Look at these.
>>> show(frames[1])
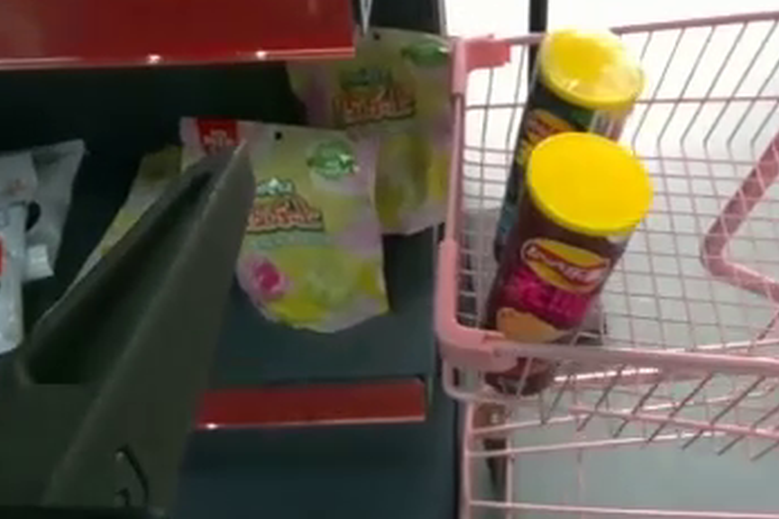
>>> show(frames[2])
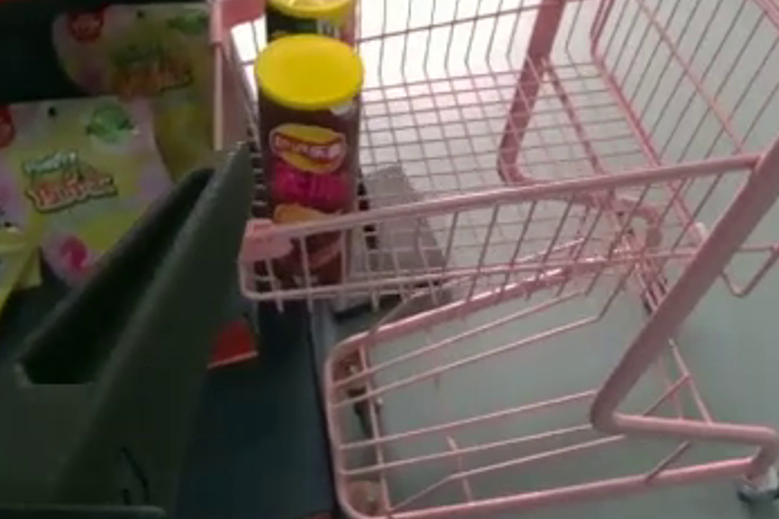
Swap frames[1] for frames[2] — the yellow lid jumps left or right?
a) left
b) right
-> a
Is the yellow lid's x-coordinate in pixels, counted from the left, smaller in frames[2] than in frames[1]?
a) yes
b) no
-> a
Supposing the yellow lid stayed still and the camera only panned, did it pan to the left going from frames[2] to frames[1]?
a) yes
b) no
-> a
